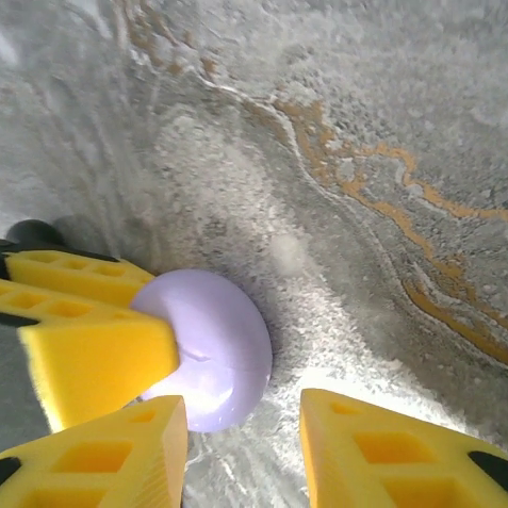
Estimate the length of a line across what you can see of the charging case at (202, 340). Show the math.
True size ~ 4.8 cm
Endpoints: (195, 270), (213, 432)
Size in the image = sqrt((213 - 195)**2 + (432 - 270)**2) = 163 px
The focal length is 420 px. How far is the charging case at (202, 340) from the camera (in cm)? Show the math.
Distance = focal length * true size / size in the image = 420 * 4.8 / 163 = 12.4 cm
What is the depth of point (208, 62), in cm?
12.3
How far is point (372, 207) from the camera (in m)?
0.096
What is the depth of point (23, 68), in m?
0.206
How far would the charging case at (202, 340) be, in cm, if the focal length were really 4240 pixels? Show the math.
Distance = focal length * true size / size in the image = 4240 * 4.8 / 163 = 124.9 cm
